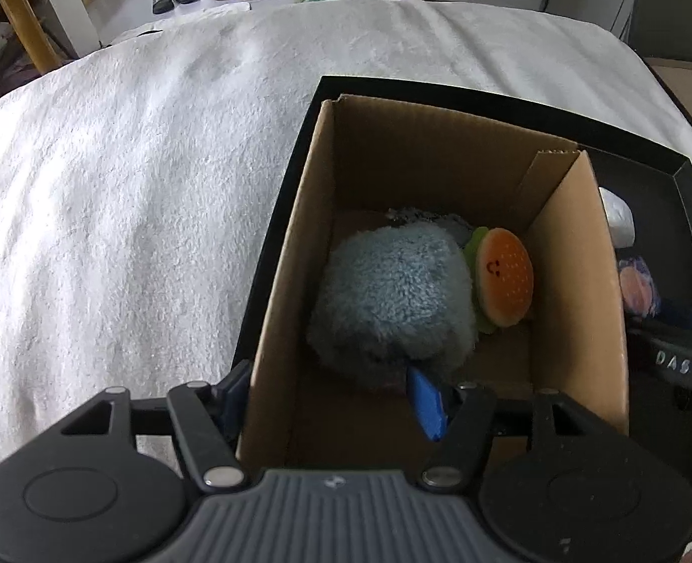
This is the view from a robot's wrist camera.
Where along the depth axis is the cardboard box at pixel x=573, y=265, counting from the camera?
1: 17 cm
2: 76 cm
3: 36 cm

1: 17 cm

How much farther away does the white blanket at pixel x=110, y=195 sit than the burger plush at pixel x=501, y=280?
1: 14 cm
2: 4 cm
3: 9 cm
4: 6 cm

3: 9 cm

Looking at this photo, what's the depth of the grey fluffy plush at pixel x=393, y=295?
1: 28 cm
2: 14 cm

2: 14 cm

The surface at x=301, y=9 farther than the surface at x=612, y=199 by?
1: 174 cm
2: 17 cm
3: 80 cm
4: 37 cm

2: 17 cm

